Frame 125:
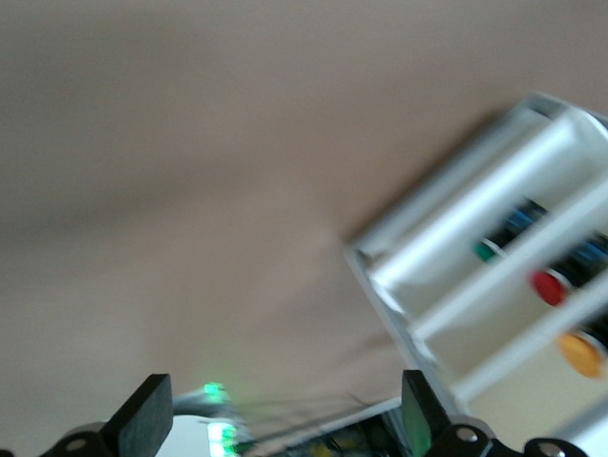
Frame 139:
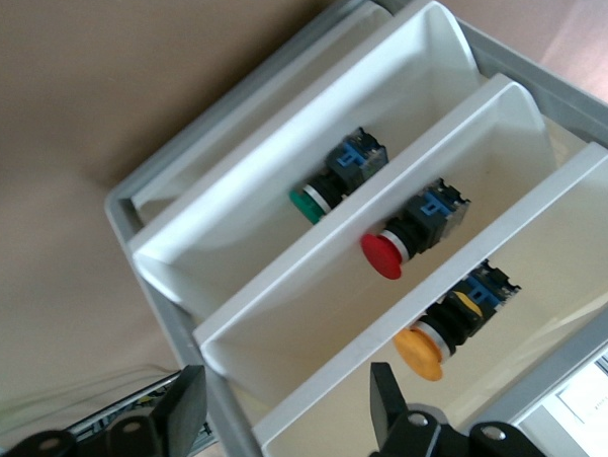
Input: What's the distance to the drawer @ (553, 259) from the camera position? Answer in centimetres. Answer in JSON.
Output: {"answer_cm": 33.5}
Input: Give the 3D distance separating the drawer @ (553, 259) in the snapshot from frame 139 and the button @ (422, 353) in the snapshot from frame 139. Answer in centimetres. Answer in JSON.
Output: {"answer_cm": 19.7}
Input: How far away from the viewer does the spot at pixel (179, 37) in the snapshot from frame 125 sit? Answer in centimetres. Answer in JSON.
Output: {"answer_cm": 31.6}
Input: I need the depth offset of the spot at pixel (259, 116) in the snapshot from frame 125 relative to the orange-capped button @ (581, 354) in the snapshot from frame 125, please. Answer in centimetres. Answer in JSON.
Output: {"answer_cm": 7.8}
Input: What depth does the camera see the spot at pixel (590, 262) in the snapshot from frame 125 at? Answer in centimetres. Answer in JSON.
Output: {"answer_cm": 34.0}
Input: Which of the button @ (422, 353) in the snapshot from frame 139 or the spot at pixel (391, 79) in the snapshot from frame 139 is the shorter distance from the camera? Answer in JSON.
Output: {"answer": "button @ (422, 353) in the snapshot from frame 139"}
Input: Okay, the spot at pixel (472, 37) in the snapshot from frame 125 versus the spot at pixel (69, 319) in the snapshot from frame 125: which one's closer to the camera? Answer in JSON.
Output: {"answer": "spot at pixel (472, 37) in the snapshot from frame 125"}
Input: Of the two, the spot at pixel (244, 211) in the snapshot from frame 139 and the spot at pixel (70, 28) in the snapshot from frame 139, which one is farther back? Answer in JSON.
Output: {"answer": "spot at pixel (244, 211) in the snapshot from frame 139"}
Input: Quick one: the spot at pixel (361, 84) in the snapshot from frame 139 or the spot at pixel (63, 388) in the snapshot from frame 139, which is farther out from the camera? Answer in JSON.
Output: {"answer": "spot at pixel (63, 388) in the snapshot from frame 139"}
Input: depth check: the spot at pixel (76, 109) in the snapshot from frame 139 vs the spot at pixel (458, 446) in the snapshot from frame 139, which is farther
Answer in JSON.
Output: {"answer": "spot at pixel (76, 109) in the snapshot from frame 139"}
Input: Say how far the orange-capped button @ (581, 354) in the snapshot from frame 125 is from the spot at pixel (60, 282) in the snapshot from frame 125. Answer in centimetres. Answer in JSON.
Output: {"answer_cm": 48.9}
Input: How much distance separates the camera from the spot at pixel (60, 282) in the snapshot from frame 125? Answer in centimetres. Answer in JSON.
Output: {"answer_cm": 41.6}
